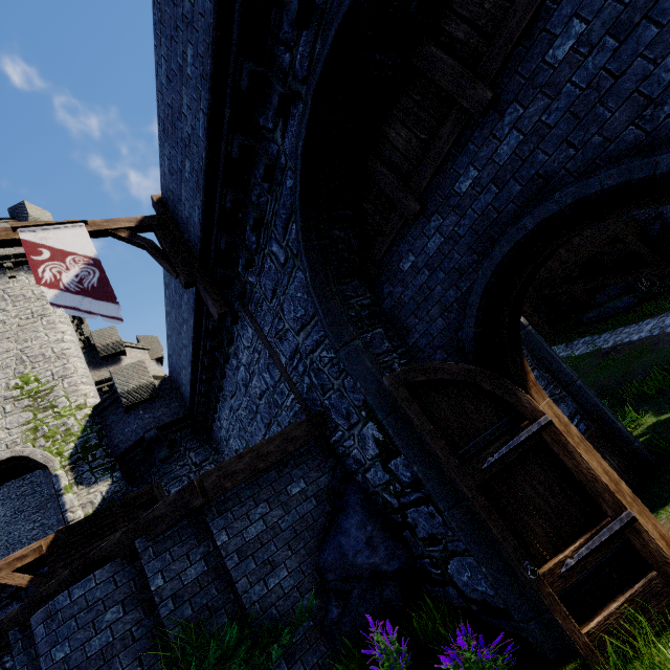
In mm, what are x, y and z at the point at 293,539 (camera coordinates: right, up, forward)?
(-688, -3405, 5574)

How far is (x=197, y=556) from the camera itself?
5238 mm

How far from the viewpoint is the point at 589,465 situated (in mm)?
3752

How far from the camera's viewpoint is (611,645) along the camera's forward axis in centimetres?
323

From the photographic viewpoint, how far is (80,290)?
6.34 meters

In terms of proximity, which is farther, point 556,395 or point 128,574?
point 556,395

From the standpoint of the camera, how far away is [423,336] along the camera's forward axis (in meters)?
5.24

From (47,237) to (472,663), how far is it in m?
9.74

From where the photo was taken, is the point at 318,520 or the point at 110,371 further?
the point at 110,371

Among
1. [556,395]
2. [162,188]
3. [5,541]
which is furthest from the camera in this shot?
[5,541]

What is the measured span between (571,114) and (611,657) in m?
5.09

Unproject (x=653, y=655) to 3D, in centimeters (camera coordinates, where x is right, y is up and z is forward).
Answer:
(283, -285, 297)

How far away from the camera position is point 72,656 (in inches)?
183

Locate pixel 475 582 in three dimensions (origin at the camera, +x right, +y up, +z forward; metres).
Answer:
(1.92, -3.37, 4.56)

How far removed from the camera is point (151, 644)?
4801 millimetres

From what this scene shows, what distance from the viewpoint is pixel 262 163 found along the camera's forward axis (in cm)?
518

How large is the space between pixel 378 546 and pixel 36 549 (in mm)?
10876

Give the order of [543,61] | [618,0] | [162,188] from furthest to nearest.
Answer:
[162,188]
[543,61]
[618,0]

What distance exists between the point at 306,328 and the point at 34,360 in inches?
625

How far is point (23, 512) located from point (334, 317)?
1334 inches

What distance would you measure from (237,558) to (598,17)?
751 cm

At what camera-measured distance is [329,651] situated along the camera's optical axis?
4938 millimetres
